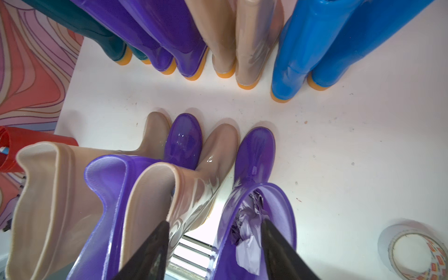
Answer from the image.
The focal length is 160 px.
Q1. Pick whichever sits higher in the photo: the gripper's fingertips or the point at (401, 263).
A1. In the photo, the gripper's fingertips appear higher than the point at (401, 263).

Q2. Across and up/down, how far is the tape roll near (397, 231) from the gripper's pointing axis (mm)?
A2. The sideways and vertical offset from the gripper's axis to the tape roll near (397, 231) is 344 mm right and 191 mm down.

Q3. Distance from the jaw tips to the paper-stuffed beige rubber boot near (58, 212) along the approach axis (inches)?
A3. About 2.3 in, forward only.

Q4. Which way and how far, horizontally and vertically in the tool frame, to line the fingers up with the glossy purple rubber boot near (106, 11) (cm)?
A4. Aligning the claw with the glossy purple rubber boot near (106, 11) in the gripper frame takes 18.3 cm left and 15.0 cm up.

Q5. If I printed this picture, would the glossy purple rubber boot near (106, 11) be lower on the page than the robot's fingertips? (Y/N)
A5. N.

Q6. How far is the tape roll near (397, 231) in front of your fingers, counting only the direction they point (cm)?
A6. 13.5 cm more.

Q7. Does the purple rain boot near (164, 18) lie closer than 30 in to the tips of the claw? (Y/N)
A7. Y

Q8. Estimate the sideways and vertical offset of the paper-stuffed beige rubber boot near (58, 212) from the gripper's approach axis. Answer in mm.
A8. The in-plane displacement from the gripper axis to the paper-stuffed beige rubber boot near (58, 212) amounts to 176 mm left and 57 mm down.

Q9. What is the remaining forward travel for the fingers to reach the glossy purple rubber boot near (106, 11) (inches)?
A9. 10.0 in from the fingertips.

